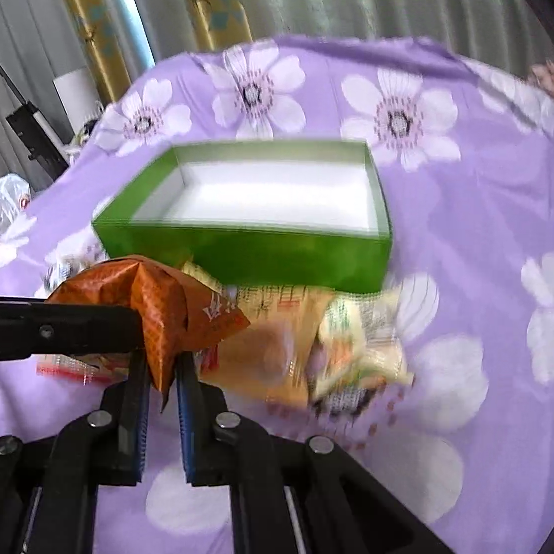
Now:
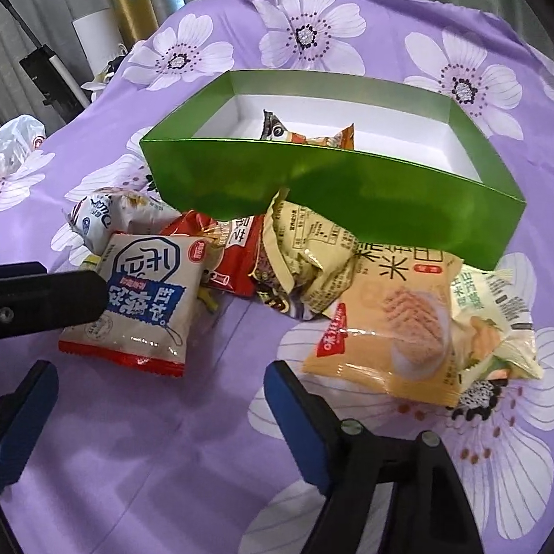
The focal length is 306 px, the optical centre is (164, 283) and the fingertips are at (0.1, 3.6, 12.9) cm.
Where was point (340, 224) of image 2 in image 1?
[231, 277]
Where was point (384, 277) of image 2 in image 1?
[252, 315]
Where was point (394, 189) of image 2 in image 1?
[283, 246]
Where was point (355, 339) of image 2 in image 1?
[223, 359]
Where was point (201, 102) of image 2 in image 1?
[148, 178]
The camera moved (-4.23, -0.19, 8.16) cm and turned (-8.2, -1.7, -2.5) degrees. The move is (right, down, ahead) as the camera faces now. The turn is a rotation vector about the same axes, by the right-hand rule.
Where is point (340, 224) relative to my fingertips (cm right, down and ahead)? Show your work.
Same point in image 1: (231, 277)
Lens distortion: too large to triangulate
Depth ≈ 17.0 cm
Right of the camera ≈ 11.3 cm
Down from the camera ≈ -3.8 cm
From the fingertips = (right, down, depth) − fingertips = (11.3, -3.8, 17.0) − (0.1, 3.6, 12.9) = (11.2, -7.4, 4.1) cm
Between the fingers? no
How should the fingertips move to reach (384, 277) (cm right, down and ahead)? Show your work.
Same point in image 1: (252, 315)
Lens distortion: too large to triangulate
Depth ≈ 12.4 cm
Right of the camera ≈ 10.9 cm
Down from the camera ≈ -0.3 cm
From the fingertips = (right, down, depth) − fingertips = (10.9, -0.3, 12.4) − (0.1, 3.6, 12.9) = (10.8, -3.9, -0.5) cm
Between the fingers? no
